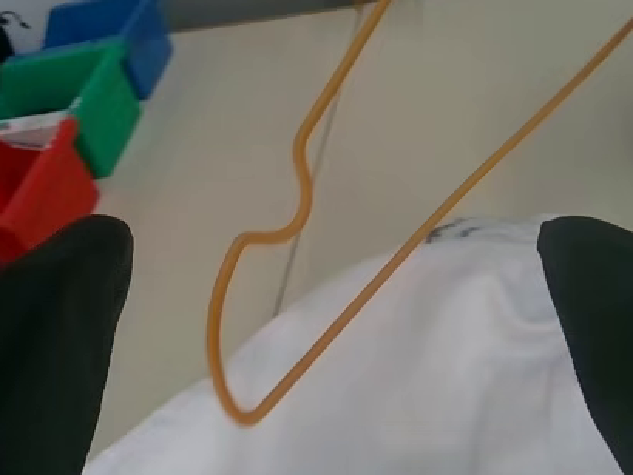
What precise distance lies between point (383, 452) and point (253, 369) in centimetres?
7.8

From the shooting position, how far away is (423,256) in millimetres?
321

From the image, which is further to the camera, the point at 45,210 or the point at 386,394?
the point at 45,210

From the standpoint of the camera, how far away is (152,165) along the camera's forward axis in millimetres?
513

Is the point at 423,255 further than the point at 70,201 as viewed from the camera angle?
No

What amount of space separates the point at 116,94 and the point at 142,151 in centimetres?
5.6

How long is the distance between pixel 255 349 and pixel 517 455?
0.133 m

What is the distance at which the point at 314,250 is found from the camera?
1.313 ft

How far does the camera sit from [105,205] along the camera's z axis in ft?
1.613

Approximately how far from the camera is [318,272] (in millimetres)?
387

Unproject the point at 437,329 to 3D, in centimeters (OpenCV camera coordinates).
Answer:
(5.8, 4.4, 30.1)

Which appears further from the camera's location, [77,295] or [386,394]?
[386,394]

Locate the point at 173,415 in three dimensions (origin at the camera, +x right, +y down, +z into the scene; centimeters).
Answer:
(-7.2, 8.9, 30.8)

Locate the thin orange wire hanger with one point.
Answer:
[457, 196]

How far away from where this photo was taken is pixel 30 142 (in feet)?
1.513

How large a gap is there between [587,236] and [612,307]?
1.3cm

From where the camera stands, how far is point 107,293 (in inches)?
3.50

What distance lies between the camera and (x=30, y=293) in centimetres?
7.2
